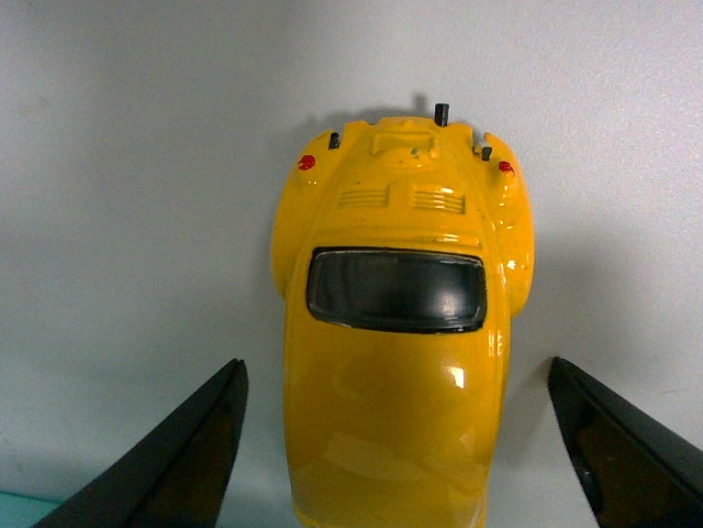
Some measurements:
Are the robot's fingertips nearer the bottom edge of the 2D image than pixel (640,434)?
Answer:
no
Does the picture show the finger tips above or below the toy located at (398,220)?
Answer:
below
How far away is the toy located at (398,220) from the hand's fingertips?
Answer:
43mm
